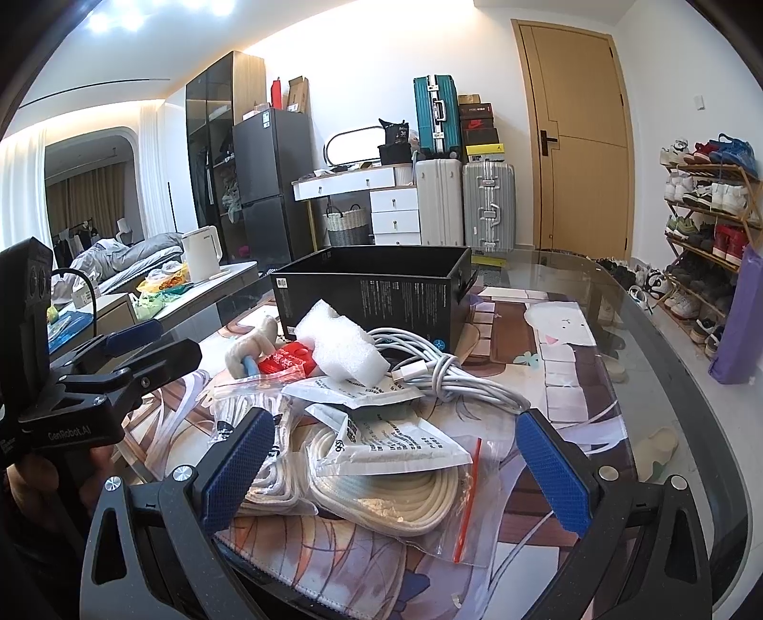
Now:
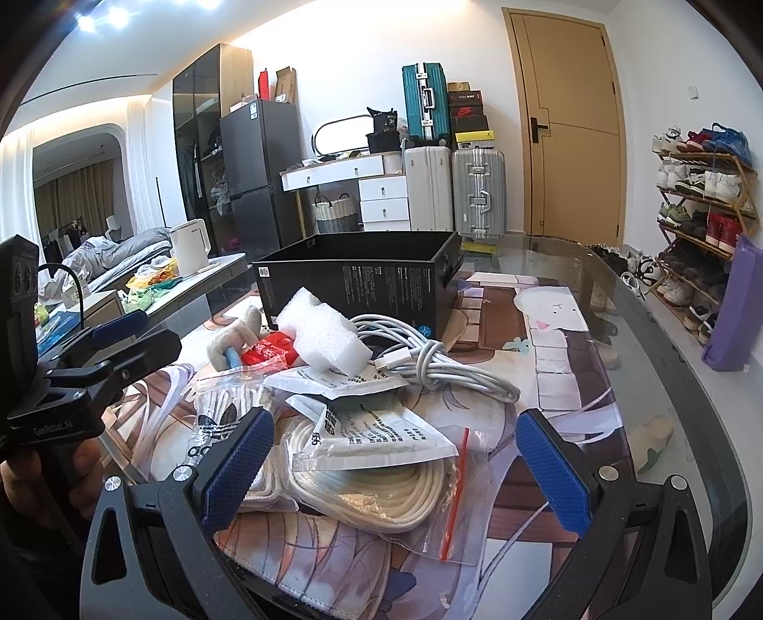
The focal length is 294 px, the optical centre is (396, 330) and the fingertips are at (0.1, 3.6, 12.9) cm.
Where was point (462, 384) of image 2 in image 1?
[475, 396]
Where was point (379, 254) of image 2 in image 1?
[395, 269]
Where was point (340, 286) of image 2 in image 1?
[357, 299]
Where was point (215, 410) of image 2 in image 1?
[234, 416]
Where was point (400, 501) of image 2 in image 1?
[416, 505]
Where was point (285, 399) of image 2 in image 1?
[304, 407]
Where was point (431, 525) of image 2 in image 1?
[445, 529]
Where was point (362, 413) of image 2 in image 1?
[380, 423]
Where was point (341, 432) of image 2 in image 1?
[361, 440]
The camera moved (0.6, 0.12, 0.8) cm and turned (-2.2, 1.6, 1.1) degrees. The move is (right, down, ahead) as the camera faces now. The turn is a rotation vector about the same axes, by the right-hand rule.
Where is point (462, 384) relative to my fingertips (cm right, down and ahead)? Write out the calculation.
Match in image 1: (475, 396)
Lens distortion: small
With the camera's turn undone = (475, 396) rotated by (2.2, -1.6, -1.1) degrees = (467, 382)
Disparity in x = 467 − 462 = 5 px, too small to triangulate
Estimated depth ≈ 18.8 cm
Right of the camera ≈ 4.4 cm
Down from the camera ≈ 3.6 cm
Offset = (right, down, depth) − fingertips = (4.4, 3.6, 18.8) − (0.1, 3.6, 12.9) = (4.3, 0.0, 5.9) cm
Between the fingers? no
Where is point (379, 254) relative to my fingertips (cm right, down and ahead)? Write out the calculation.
Match in image 1: (395, 269)
Lens distortion: small
With the camera's turn undone = (395, 269) rotated by (2.2, -1.6, -1.1) degrees = (385, 257)
Disparity in x = 385 − 379 = 6 px, too small to triangulate
Estimated depth ≈ 33.5 cm
Right of the camera ≈ -1.9 cm
Down from the camera ≈ -8.9 cm
Offset = (right, down, depth) − fingertips = (-1.9, -8.9, 33.5) − (0.1, 3.6, 12.9) = (-2.0, -12.5, 20.6) cm
Between the fingers? no
